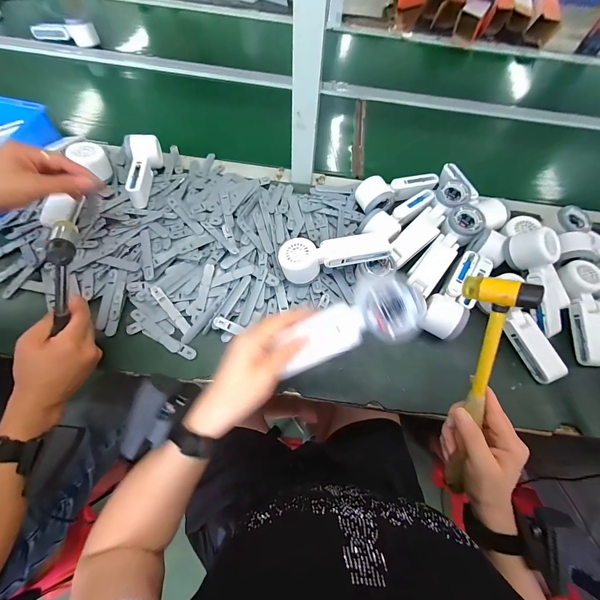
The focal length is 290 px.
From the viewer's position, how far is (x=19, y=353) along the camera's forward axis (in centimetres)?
33.8

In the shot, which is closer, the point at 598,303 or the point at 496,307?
the point at 496,307

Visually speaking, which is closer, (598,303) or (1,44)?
(598,303)

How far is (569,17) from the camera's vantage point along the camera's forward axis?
101.4cm

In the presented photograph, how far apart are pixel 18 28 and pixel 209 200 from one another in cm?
118.0

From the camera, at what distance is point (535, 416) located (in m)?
0.417

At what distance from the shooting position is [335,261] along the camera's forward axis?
0.432 m

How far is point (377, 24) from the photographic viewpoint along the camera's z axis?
0.927 m

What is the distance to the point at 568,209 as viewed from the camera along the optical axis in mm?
530

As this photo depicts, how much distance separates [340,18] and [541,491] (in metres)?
1.356

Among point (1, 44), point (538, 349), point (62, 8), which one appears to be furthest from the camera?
point (62, 8)

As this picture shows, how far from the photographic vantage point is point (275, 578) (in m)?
0.360

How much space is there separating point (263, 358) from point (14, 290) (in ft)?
1.511

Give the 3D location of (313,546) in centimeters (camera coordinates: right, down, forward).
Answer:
(1.8, 33.0, 38.4)

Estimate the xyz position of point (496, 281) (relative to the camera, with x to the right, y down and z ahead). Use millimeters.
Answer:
(190, -18, 278)

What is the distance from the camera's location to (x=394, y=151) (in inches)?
65.62

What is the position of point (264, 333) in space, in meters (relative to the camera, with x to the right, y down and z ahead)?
(-0.034, 0.032, 0.272)

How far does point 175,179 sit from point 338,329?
472 millimetres

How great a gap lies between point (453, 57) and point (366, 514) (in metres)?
1.513

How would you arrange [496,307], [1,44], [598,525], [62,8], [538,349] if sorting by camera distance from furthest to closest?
1. [62,8]
2. [1,44]
3. [598,525]
4. [538,349]
5. [496,307]

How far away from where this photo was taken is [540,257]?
1.405 ft

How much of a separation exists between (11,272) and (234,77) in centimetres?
67.7

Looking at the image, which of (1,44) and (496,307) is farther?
(1,44)
